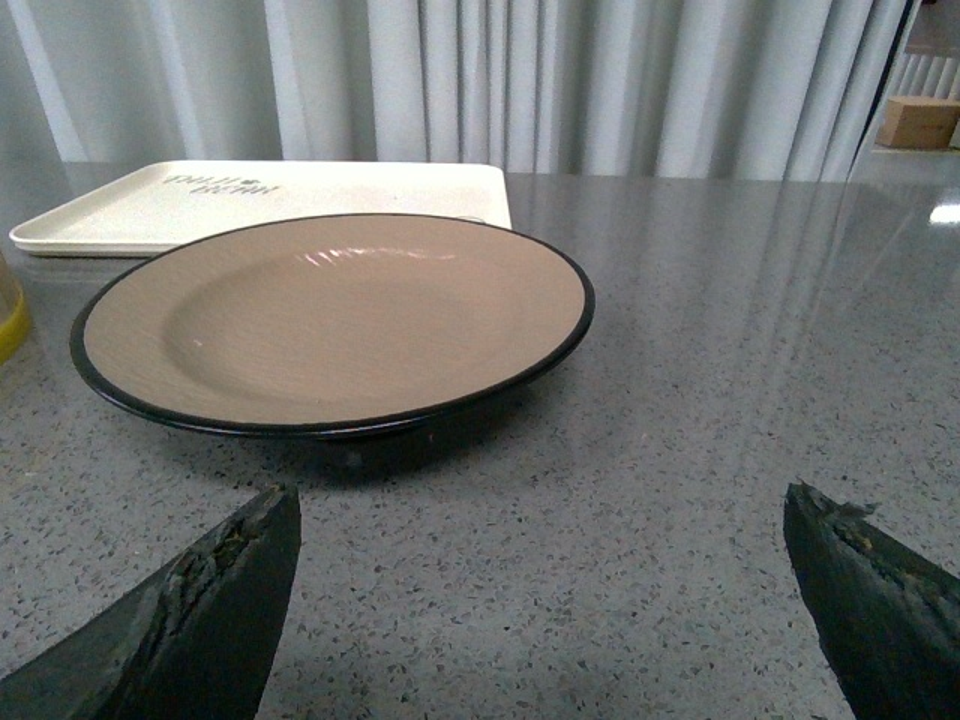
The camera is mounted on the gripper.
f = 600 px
> How big is the sideways gap from the hand to the brown plate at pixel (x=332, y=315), and which way?
left: 8.8 cm
> How far should I advance the hand so its fingertips are level with the brown plate?
roughly 21.4 cm
